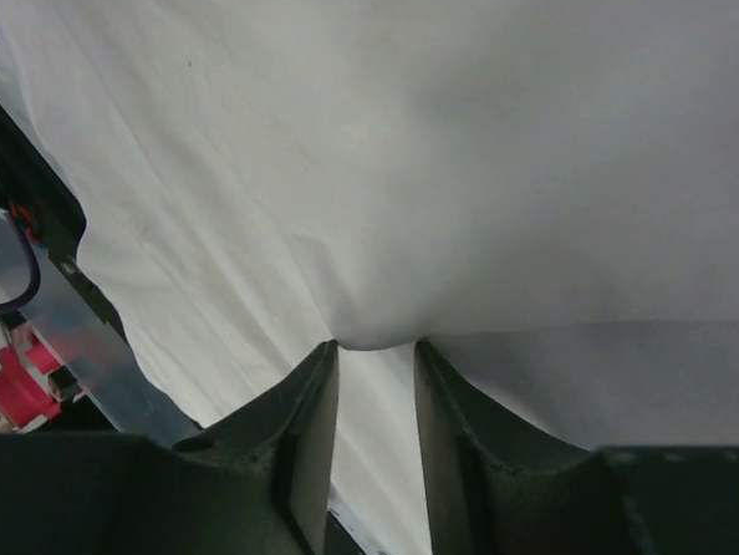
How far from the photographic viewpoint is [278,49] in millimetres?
123

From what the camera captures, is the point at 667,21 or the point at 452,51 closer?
the point at 667,21

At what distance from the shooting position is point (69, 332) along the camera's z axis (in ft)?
1.743

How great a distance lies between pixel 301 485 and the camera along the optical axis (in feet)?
0.245

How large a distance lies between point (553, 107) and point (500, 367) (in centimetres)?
7.2

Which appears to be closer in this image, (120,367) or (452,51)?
(452,51)

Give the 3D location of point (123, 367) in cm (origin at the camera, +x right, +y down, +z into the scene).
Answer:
(-22.6, 8.3, 45.1)

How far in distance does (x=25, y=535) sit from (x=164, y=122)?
0.563 ft

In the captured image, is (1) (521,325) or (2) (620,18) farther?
(1) (521,325)

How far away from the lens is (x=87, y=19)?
0.567 feet

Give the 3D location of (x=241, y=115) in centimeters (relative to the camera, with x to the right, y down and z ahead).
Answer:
(-3.8, -4.8, 14.6)

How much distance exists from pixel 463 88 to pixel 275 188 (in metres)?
0.077

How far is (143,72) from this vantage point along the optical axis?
0.168 m

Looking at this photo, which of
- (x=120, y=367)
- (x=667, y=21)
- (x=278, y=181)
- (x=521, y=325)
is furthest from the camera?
(x=120, y=367)

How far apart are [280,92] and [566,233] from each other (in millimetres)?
82

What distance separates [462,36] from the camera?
0.091m

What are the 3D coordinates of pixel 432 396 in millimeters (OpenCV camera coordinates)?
(13, 25, 103)

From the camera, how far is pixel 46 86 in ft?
0.739

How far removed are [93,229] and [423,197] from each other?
0.247 meters

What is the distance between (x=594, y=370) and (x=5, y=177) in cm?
34.4

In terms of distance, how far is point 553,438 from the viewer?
75 millimetres

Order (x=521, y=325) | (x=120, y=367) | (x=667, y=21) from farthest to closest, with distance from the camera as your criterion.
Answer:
(x=120, y=367) > (x=521, y=325) > (x=667, y=21)

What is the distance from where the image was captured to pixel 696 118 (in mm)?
74
